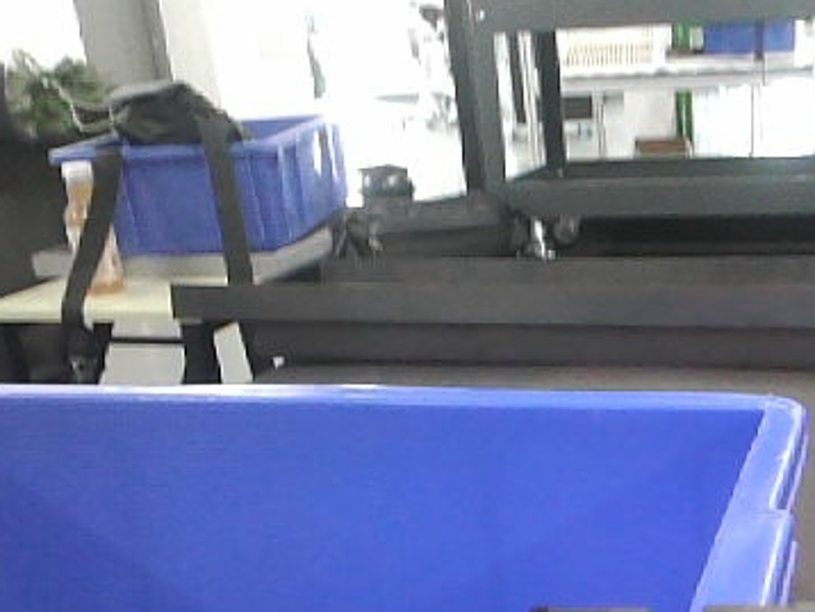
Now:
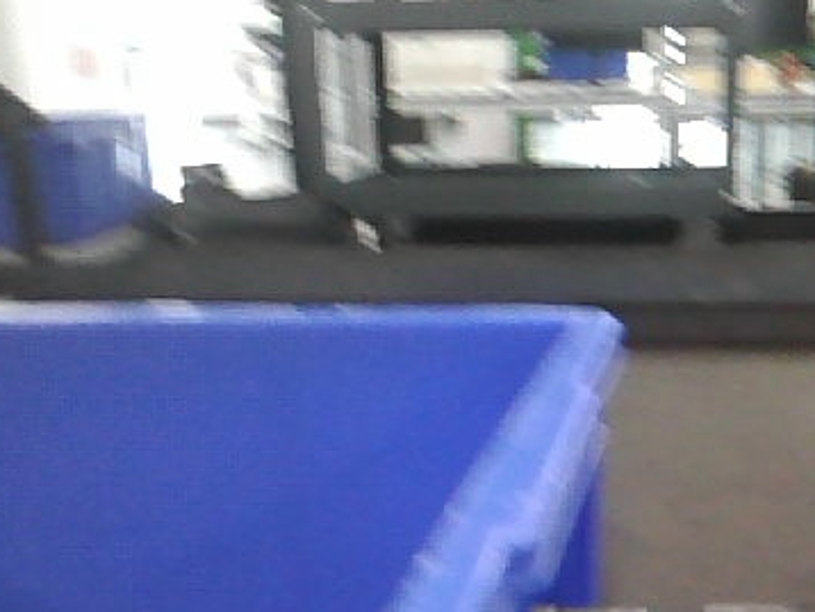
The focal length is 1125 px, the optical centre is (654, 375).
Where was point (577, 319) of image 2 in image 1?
[771, 406]
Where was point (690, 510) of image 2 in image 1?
out of view
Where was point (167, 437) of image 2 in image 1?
[385, 517]
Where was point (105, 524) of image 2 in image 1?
[329, 593]
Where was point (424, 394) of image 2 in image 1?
[624, 484]
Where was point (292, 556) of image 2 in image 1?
out of view
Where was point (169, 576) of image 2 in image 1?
out of view
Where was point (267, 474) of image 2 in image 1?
[475, 553]
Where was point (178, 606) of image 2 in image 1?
out of view
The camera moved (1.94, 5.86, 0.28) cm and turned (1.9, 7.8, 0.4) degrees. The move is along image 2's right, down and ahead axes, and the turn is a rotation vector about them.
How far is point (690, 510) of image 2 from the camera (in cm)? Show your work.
Same point in image 1: out of view, so can't triangulate
Depth ≈ 71.1 cm
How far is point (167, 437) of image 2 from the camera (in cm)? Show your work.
Same point in image 1: (385, 517)
Lens distortion: small
With the camera's turn undone = (385, 517) rotated by (-1.9, -7.8, -0.4) degrees = (216, 565)
Shift in y = 565 - 437 = 128 px
Pixels from centre = 565 - 375 = 190 px
Depth = (focal length * move down - pixels from centre * move ahead) / shift = (1125 * 5.86 - 190 * 0.28) / 128 = (6592.5 - 53.2) / 128 = 6539.3 / 128 = 51.1 cm
